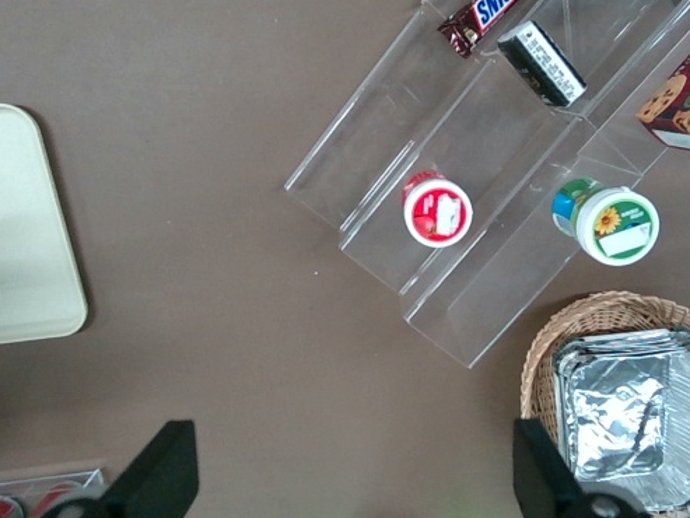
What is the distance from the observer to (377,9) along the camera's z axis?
0.546 metres

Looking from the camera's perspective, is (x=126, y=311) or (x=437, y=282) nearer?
(x=437, y=282)

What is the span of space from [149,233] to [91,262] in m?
0.073

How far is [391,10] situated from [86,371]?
528mm

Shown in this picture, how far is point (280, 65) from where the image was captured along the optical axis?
56.6 centimetres

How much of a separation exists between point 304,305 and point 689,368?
1.398 feet

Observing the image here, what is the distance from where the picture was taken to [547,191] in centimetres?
56.5

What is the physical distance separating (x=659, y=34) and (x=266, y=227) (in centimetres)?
42.6

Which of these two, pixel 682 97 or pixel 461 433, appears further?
pixel 461 433

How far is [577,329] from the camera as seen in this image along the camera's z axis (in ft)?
2.004

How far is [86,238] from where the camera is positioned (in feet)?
2.070

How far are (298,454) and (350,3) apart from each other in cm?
52.0

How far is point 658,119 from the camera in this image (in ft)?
1.294

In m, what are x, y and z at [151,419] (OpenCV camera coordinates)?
(-0.227, 0.189, 0.694)

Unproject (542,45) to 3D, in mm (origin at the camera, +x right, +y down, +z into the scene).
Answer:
(142, -154, 383)

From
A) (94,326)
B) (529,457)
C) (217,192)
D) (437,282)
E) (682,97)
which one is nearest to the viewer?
(529,457)

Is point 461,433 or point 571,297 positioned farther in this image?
point 461,433

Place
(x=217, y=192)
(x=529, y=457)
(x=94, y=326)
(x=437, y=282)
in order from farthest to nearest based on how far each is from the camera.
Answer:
1. (x=94, y=326)
2. (x=217, y=192)
3. (x=437, y=282)
4. (x=529, y=457)

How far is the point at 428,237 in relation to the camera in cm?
40.1

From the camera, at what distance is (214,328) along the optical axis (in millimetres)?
656

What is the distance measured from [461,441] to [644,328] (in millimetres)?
255

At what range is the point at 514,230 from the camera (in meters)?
0.600

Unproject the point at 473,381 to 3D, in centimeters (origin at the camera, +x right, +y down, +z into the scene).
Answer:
(15.4, 14.7, 66.2)
